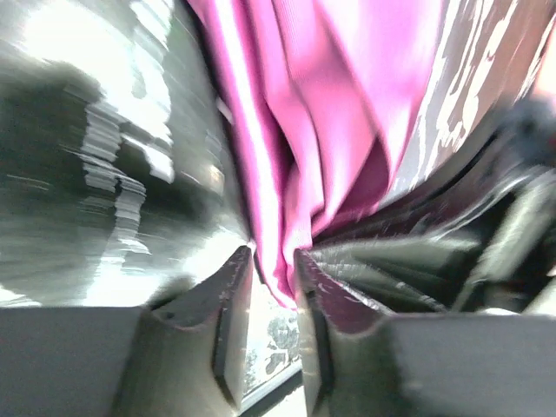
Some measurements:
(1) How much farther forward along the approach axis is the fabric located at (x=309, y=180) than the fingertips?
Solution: 2.0 centimeters
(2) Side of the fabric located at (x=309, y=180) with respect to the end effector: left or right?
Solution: Right
